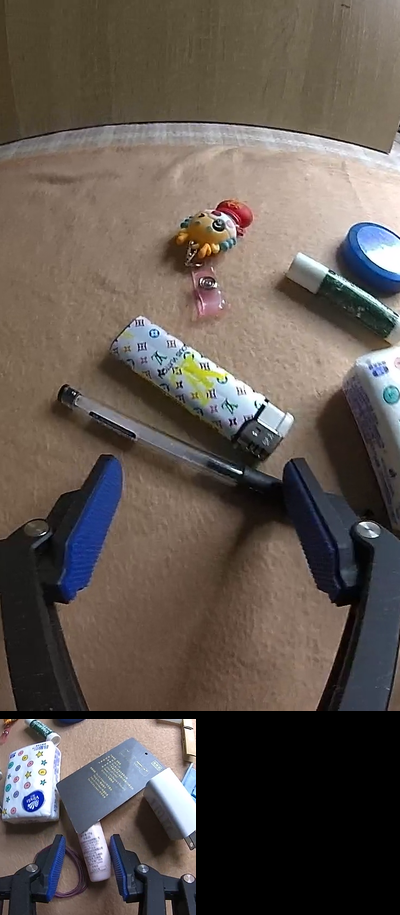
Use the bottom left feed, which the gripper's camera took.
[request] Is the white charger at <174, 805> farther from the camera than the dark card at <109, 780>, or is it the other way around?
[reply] the dark card
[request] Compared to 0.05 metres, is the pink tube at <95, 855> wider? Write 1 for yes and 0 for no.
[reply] 0
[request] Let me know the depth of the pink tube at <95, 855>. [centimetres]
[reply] 10.8 centimetres
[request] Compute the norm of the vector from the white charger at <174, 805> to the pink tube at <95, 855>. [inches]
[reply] 2.6 inches
